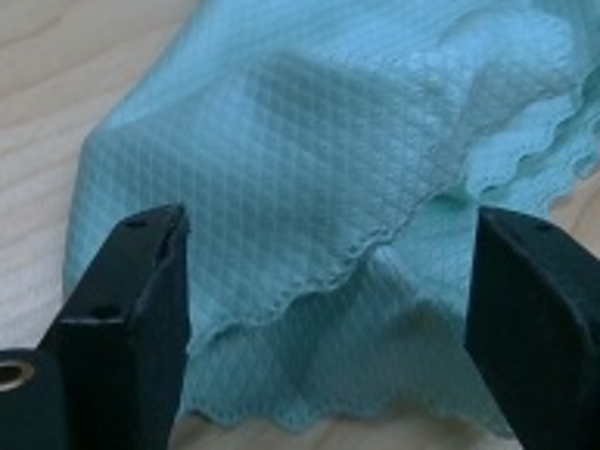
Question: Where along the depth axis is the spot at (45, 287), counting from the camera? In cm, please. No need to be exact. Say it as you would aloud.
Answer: Fourteen centimetres.

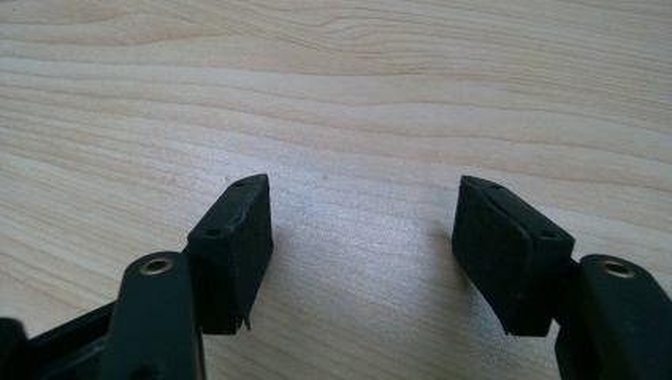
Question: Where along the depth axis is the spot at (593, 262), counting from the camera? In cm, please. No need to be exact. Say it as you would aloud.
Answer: Seven centimetres.

